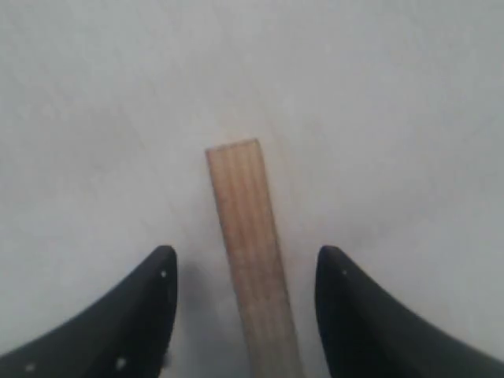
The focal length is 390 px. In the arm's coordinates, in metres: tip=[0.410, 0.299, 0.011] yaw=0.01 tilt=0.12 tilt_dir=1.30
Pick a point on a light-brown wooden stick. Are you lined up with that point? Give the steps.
Light-brown wooden stick: pixel (237, 164)
Going straight down, the gripper lands at: (247, 252)
Offset right in the picture ~ -0.005 m
Offset up in the picture ~ 0.031 m
Picture right, in the arm's axes = (cos(yaw), sin(yaw)) = (cos(0.01), sin(0.01)) = (1.000, 0.010)
Picture up, in the arm's axes = (-sin(yaw), cos(yaw)) = (-0.010, 1.000)
Move = offset right * picture right + offset up * picture up = -0.005 * (1.000, 0.010) + 0.031 * (-0.010, 1.000) = (-0.005, 0.031) m
New position = tip + move = (0.410, 0.299) + (-0.005, 0.031) = (0.405, 0.330) m
Distance to move = sqrt((-0.005)**2 + 0.031**2) = 0.031 m
Lined up (within 0.02 m)? 0.031 >= 0.02, so no
